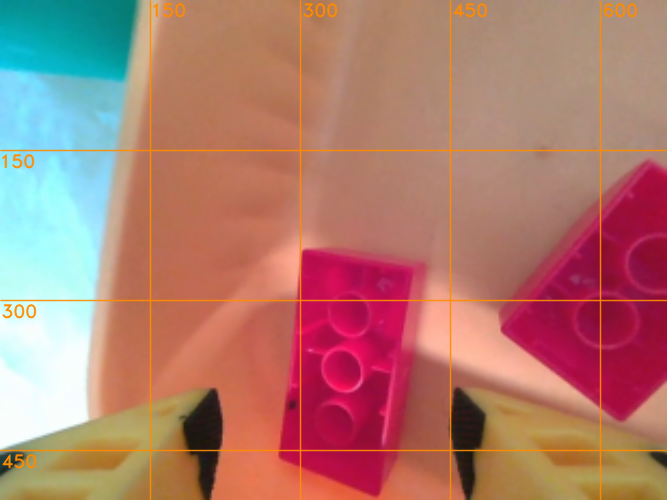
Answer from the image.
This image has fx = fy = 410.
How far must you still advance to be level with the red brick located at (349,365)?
0.9 in
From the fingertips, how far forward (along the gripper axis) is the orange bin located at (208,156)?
1.4 in
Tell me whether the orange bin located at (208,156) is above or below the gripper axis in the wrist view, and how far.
Up: 1.9 in
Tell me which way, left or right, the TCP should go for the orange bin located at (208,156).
Left
